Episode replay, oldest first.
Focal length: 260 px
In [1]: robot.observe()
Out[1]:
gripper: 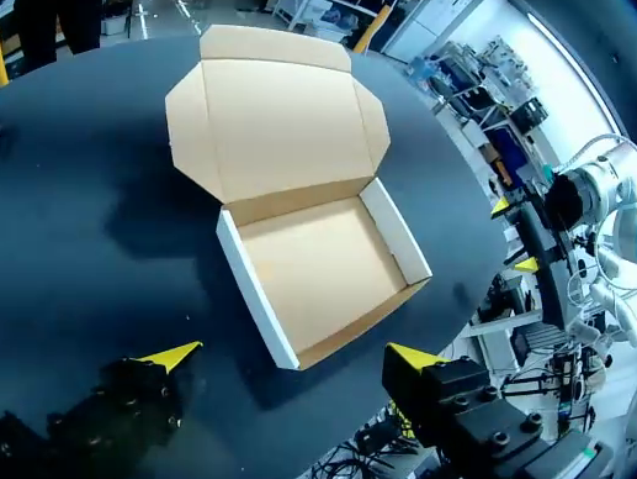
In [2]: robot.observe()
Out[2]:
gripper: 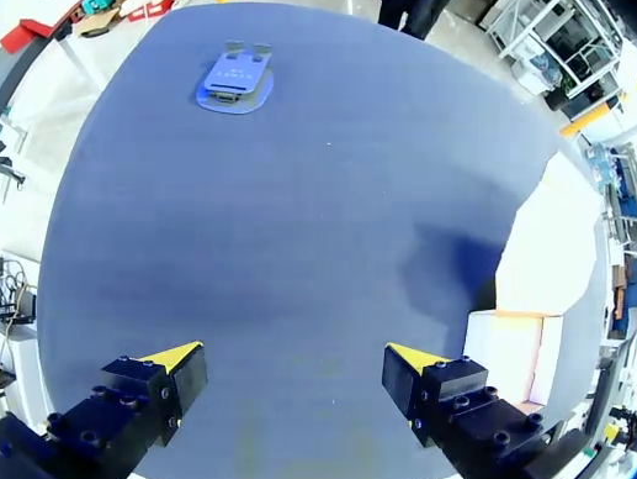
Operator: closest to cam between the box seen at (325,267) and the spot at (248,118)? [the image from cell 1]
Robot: The spot at (248,118), I think.
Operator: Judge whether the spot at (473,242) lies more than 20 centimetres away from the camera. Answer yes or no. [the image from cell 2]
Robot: Yes
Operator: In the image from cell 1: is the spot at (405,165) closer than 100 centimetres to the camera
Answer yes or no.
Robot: Yes
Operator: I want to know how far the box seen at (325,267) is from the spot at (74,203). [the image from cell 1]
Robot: Around 26.9 centimetres, point to point.
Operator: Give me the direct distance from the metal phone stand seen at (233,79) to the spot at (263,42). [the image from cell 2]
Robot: About 10.4 centimetres.
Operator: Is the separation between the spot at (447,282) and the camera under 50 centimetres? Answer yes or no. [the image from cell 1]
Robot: Yes
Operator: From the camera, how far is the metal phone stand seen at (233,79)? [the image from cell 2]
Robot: 23.2 centimetres from the camera.
